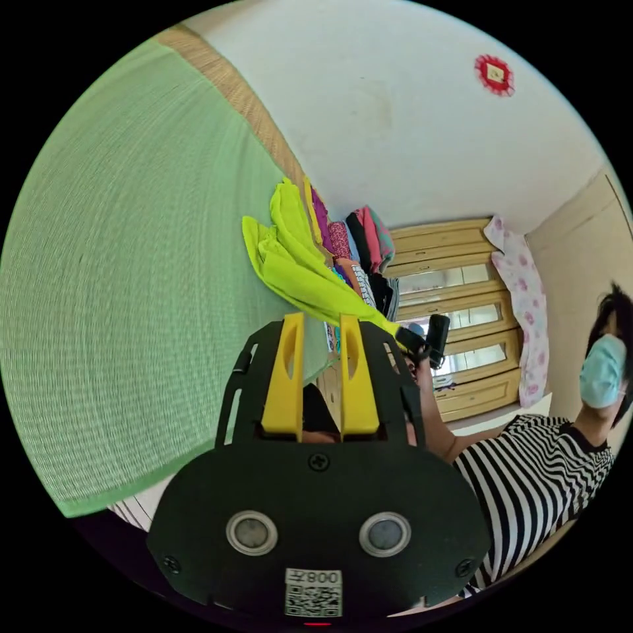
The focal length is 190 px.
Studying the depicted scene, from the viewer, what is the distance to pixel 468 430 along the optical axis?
1.401 meters

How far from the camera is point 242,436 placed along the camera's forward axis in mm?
58

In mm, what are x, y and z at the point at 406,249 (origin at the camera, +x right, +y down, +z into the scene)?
(835, -709, 1601)

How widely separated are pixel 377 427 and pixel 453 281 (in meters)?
1.996

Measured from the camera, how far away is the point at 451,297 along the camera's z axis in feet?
5.096

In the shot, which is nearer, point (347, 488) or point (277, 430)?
point (347, 488)

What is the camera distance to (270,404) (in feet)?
0.230

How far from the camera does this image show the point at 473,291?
4.756 feet

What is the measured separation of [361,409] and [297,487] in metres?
0.038

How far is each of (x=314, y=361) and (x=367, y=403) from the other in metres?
0.556

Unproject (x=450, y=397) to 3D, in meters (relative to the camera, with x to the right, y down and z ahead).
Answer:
(1.324, 0.750, 1.533)

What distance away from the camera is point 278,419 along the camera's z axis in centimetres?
6.5

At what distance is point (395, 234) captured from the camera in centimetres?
161.6

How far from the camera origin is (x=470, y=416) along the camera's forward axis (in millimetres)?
1461

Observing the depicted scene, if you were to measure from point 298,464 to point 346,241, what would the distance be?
134.4 centimetres

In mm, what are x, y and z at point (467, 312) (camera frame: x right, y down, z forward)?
(1466, -104, 1510)

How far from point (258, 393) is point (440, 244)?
1.966m

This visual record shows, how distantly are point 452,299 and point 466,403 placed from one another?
3.596 ft

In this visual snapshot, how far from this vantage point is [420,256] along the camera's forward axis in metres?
1.559
